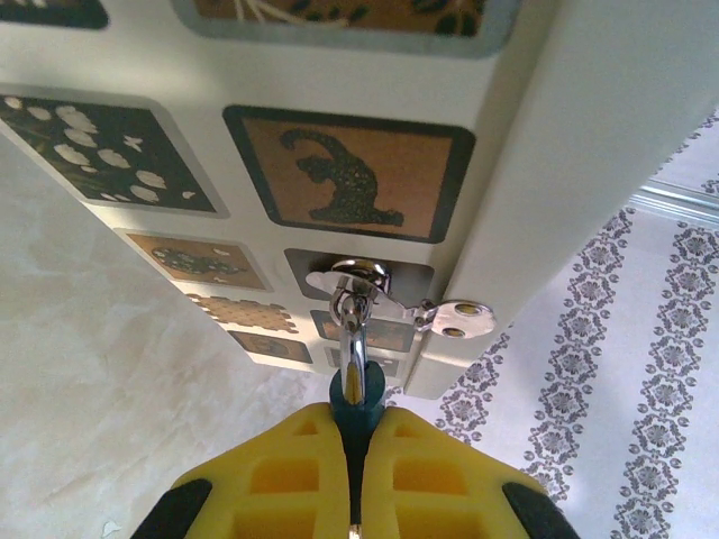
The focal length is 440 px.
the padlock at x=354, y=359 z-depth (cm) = 8.1
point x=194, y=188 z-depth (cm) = 6.9
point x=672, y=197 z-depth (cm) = 69.1
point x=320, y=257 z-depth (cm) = 8.0
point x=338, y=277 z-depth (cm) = 8.2
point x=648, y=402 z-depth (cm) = 64.2
